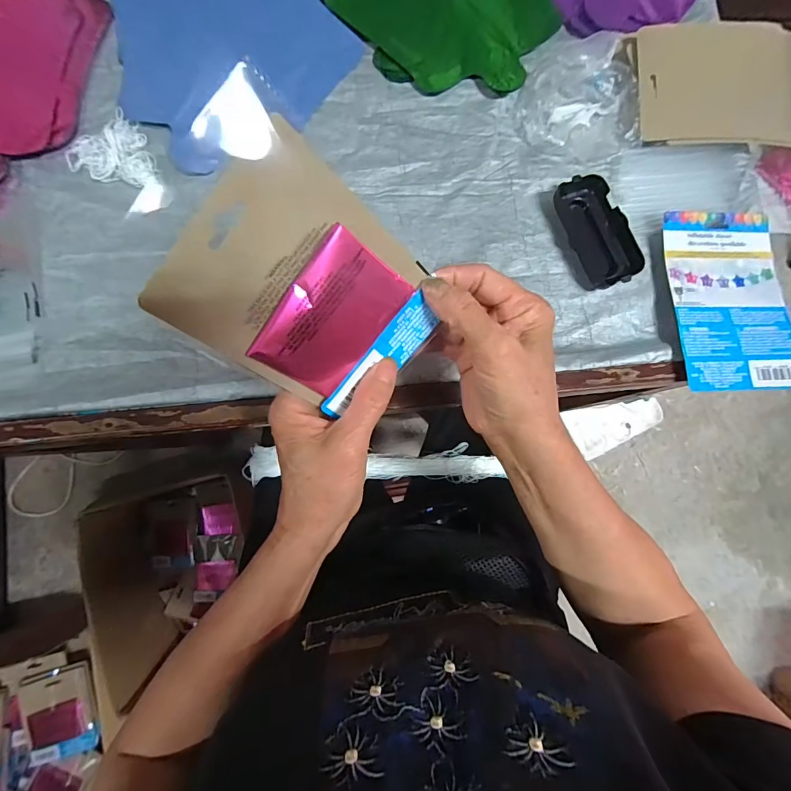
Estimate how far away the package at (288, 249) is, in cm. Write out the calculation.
Edge pixels: (203, 203), (418, 354)
Actual size ≈ 15.5 cm
Apparent size = √((418 − 203)² + (354 − 203)²) = 263 px
Focal length ≈ 420 px
Distance from the camera = focal length × actual size / apparent size = 420 × 15.5 / 263 = 24.8 cm
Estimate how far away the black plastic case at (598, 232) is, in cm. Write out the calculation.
Edge pixels: (573, 176), (620, 282)
Actual size ≈ 11.5 cm
Apparent size = √((620 − 573)² + (282 − 176)²) = 116 px
Distance from the camera = focal length × actual size / apparent size = 420 × 11.5 / 116 = 41.6 cm
